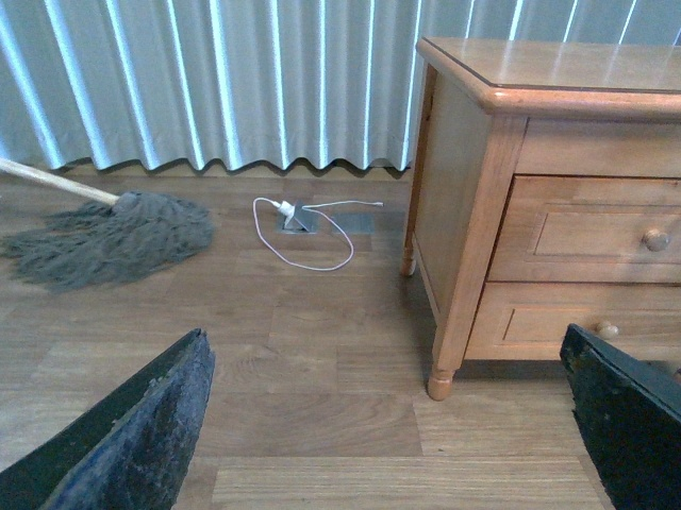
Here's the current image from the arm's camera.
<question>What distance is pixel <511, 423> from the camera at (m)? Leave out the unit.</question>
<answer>0.683</answer>
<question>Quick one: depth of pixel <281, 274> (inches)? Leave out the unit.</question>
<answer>39.4</answer>
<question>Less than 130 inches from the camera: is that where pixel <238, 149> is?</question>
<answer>Yes.</answer>
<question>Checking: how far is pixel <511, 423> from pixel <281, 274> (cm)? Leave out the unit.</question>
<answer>57.2</answer>
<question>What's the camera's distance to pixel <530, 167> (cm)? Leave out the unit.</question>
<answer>45.6</answer>
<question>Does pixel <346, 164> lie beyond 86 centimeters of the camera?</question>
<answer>Yes.</answer>
